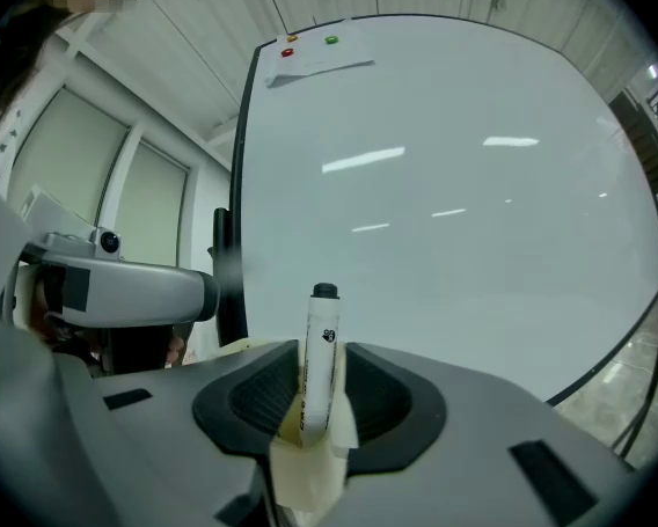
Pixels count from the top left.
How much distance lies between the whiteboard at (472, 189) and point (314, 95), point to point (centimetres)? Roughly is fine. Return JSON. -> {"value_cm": 26}
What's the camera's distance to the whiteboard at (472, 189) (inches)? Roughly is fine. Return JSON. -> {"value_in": 6}
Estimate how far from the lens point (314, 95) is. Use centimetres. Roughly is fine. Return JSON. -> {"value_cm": 21}
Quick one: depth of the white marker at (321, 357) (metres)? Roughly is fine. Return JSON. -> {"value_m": 0.09}
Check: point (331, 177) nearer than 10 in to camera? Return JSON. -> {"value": true}
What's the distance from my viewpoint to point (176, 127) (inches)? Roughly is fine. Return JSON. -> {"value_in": 35}
